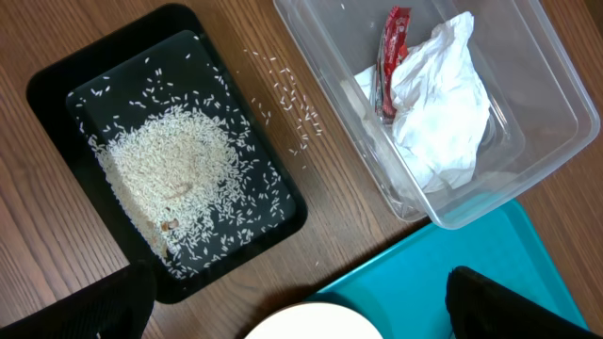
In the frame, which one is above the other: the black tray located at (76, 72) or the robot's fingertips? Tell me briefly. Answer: In the frame, the black tray located at (76, 72) is above the robot's fingertips.
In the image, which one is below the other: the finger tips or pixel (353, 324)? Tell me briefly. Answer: In the image, pixel (353, 324) is below the finger tips.
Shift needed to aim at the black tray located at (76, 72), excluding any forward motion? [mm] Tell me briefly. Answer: Just 237 mm to the left and 25 mm up.
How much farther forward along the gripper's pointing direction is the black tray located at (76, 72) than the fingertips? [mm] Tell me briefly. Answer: Close to 260 mm.
